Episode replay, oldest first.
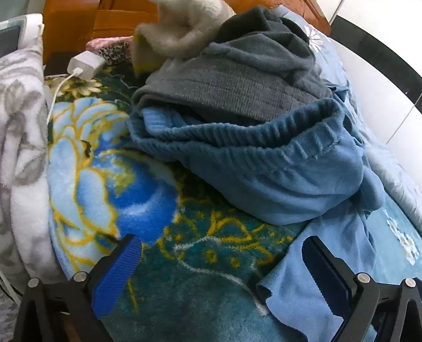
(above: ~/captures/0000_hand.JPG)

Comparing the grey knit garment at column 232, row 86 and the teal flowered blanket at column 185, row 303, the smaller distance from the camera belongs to the teal flowered blanket.
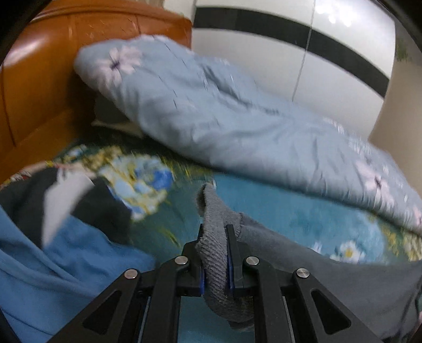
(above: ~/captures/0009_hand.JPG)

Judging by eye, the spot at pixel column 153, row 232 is 24.7 cm from the camera.
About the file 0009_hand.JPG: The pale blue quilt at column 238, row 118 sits 44.5 cm from the camera.
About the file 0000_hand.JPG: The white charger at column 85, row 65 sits 20.4 cm from the camera.
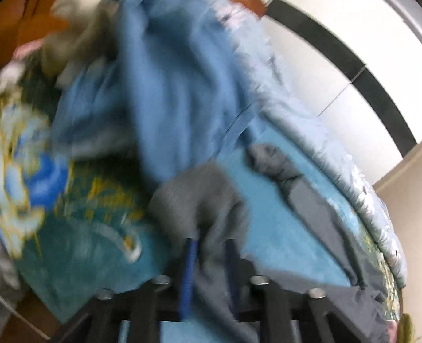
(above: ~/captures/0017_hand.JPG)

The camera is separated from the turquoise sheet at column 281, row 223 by 29.4 cm.
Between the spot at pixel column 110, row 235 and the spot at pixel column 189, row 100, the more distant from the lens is the spot at pixel column 189, row 100.
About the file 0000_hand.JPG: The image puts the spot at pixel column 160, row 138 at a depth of 13.1 cm.
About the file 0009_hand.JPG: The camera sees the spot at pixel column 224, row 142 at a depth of 35.4 cm.
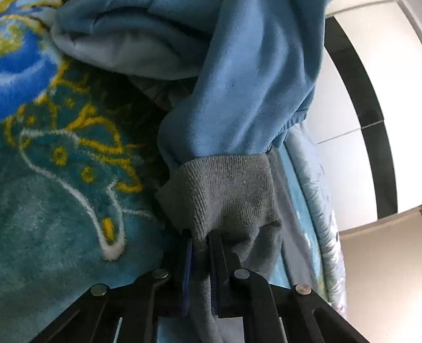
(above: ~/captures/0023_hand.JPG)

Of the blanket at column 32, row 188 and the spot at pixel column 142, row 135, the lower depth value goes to the blanket at column 32, row 188.
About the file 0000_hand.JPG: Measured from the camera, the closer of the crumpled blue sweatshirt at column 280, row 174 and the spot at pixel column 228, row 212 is the crumpled blue sweatshirt at column 280, row 174.
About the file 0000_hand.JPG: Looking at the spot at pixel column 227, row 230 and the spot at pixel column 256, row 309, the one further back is the spot at pixel column 227, row 230.
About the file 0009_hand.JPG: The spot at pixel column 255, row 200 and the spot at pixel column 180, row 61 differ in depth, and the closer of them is the spot at pixel column 255, row 200.
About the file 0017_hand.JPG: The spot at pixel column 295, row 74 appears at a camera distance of 140.6 cm.
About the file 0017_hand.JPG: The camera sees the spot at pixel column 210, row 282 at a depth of 15.8 cm.
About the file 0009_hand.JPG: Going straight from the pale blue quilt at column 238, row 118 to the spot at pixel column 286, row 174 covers 21.2 cm.
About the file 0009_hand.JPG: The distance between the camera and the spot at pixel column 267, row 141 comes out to 39.5 cm.
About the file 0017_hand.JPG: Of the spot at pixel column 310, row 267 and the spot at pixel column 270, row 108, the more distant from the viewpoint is the spot at pixel column 270, row 108.
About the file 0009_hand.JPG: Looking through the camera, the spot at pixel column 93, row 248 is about 14.3 cm away.
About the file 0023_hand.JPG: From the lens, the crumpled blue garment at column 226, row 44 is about 8.2 cm away.
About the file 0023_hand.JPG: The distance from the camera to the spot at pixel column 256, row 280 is 6.8 cm.
